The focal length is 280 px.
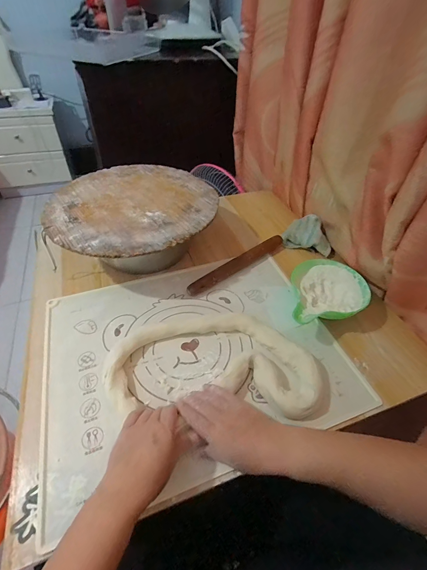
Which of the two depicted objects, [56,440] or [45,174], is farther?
[45,174]

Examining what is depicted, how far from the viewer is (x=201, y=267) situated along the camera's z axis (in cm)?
67.0

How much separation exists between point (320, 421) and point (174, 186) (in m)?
0.56

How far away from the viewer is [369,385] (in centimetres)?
47.3

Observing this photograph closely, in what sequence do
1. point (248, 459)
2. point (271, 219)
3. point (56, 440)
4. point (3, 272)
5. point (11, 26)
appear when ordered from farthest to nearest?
1. point (11, 26)
2. point (3, 272)
3. point (271, 219)
4. point (56, 440)
5. point (248, 459)

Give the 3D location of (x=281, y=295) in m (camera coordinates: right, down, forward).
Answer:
(0.146, 0.023, 0.608)

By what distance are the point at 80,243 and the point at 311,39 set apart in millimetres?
617

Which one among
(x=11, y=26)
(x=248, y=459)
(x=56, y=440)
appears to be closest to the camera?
(x=248, y=459)

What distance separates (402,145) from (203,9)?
1.15 m

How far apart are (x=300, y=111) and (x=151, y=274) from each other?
0.53m

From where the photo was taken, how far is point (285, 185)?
2.759 ft

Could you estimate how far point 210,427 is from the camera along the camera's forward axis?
37.2 cm

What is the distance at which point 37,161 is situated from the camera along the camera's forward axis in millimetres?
1735

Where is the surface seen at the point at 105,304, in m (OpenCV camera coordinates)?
(-0.220, 0.039, 0.574)

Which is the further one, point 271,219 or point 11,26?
point 11,26

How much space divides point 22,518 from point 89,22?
1.97 meters

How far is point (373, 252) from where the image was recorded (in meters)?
0.56

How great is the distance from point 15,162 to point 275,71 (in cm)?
167.7

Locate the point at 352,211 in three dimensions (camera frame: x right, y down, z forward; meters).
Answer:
(0.299, -0.158, 0.612)

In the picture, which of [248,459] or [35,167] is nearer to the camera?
[248,459]

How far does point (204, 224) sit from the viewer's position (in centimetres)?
56.2

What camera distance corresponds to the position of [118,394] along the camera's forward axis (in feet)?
1.40

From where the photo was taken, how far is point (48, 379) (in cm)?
46.3
